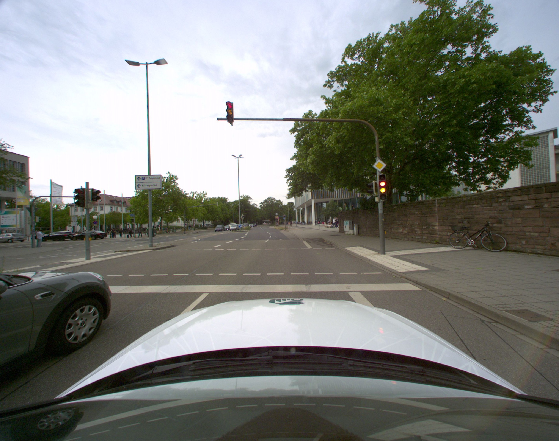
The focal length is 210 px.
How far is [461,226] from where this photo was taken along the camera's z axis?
902 centimetres

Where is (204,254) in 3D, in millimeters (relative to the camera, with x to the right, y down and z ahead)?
(-3831, 1681, 10122)

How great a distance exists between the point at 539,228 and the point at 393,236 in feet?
24.5

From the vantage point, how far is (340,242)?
46.6 feet

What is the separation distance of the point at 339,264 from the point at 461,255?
14.3 feet

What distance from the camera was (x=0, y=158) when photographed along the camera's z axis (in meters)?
21.2

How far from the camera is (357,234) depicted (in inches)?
741

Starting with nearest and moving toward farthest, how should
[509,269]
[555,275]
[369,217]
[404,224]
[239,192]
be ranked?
[555,275]
[509,269]
[404,224]
[369,217]
[239,192]

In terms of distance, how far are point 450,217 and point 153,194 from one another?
44.0 metres

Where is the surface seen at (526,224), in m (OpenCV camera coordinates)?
(8.17, 0.19, 7.03)

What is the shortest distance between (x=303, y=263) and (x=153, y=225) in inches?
3284

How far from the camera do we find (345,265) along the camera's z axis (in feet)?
23.2

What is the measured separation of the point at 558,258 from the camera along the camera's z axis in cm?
604

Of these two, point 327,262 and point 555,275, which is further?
point 327,262

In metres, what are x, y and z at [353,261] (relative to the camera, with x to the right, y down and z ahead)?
(2.60, 1.55, 7.74)

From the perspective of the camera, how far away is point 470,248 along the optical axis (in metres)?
8.51

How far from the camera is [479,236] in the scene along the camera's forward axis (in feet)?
27.6

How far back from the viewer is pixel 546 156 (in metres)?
30.3

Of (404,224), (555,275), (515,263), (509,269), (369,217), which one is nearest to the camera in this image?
(555,275)

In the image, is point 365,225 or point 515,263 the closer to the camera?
point 515,263

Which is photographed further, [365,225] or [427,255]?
[365,225]

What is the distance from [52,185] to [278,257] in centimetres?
4711

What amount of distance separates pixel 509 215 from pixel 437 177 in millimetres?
11745
